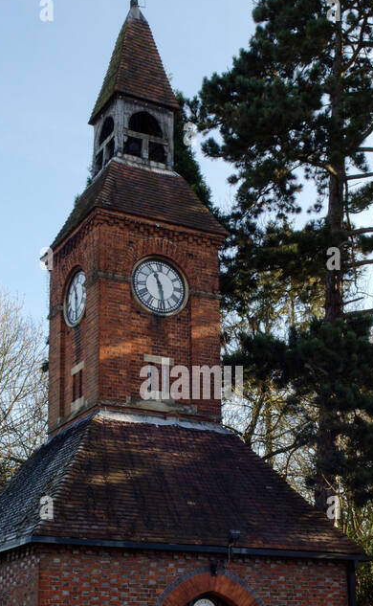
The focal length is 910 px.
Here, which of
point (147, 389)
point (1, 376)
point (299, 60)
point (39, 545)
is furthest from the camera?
point (1, 376)

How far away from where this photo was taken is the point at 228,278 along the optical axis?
1004 inches

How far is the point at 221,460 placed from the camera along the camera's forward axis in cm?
1929

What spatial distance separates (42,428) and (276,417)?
7759 millimetres

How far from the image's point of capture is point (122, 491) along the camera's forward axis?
1667cm

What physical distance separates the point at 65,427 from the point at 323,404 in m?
5.92

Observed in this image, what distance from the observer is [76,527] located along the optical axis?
1512 cm

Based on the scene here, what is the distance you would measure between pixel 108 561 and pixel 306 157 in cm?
1262

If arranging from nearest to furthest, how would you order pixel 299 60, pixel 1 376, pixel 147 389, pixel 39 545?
pixel 39 545 → pixel 147 389 → pixel 299 60 → pixel 1 376

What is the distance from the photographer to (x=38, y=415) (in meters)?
30.0

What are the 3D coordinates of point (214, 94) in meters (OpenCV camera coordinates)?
(0.76, -5.49, 25.32)

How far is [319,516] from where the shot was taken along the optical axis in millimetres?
18830

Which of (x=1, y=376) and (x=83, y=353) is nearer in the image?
(x=83, y=353)

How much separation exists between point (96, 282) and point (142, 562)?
690cm

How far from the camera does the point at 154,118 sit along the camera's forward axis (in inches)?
938

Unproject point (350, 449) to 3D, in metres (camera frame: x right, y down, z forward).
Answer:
(3.71, 3.29, 20.32)

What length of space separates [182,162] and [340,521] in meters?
11.6

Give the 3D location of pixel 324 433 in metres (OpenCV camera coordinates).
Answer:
(3.22, 3.02, 20.97)

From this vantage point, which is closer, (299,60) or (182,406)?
(182,406)

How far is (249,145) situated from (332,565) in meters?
11.2

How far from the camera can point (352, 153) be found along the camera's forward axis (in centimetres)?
2327

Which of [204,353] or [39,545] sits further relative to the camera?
[204,353]

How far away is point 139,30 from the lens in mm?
25090
